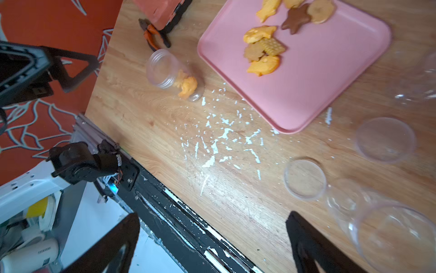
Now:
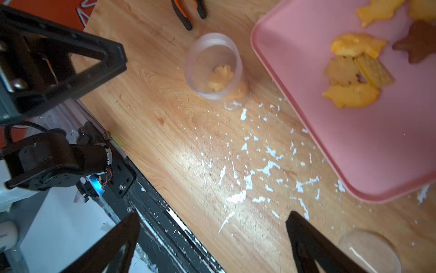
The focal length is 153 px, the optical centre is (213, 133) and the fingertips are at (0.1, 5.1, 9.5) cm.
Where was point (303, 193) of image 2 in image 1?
[251, 144]
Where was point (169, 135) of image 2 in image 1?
[157, 132]
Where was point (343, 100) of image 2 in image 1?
[258, 70]
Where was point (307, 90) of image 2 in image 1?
[238, 71]
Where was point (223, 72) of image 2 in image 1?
[178, 74]
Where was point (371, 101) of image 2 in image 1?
[276, 65]
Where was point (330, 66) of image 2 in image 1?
[246, 51]
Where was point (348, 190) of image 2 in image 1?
[280, 131]
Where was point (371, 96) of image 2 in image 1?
[274, 62]
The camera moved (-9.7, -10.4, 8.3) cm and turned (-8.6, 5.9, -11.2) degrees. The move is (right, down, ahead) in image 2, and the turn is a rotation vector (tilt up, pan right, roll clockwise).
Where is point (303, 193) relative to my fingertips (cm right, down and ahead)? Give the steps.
Match in image 1: (251, 144)
Lens distortion: small
With the camera's turn undone = (251, 144) rotated by (8.6, -5.9, 11.2) degrees = (234, 127)
Shift in x = 234 - 303 = -69 px
Pixels from centre = 234 - 213 = 21 px
Depth = (focal length * move right - pixels from centre * move ahead) / shift = (153 * (-9.7) - 21 * 8.3) / (-69) = (-1484.1 - 174.3) / (-69) = -1658.4 / (-69) = 24.0 cm
Right of the camera ~ 14.2 cm
Down from the camera ~ 8.9 cm
From the fingertips = (right, down, depth) - fingertips = (14.2, 8.9, 24.0) - (0.1, 5.1, 9.5) = (14.1, 3.8, 14.5) cm
Is that point where the fingertips would close? no
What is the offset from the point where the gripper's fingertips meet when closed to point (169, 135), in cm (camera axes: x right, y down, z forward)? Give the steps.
Match in image 1: (157, 132)
Lens distortion: small
With the camera's turn undone = (157, 132) rotated by (8.6, -5.9, 11.2) degrees = (141, 95)
Shift in y = 95 - 135 = -40 px
Pixels from centre = 95 - 133 = -38 px
Depth = (focal length * move down - pixels from centre * move ahead) / shift = (153 * (-10.4) - (-38) * 8.3) / (-40) = (-1591.2 - (-315.4)) / (-40) = -1275.8 / (-40) = 31.9 cm
Right of the camera = (x - centre x) * depth / focal length = (169 - 213) * 31.9 / 153 = -9.2 cm
Down from the camera = (y - centre y) * depth / focal length = (135 - 133) * 31.9 / 153 = 0.4 cm
From the fingertips = (right, down, depth) - fingertips = (-9.2, 0.4, 31.9) - (0.1, 5.1, 9.5) = (-9.3, -4.7, 22.4) cm
Is that point where the fingertips would close? no
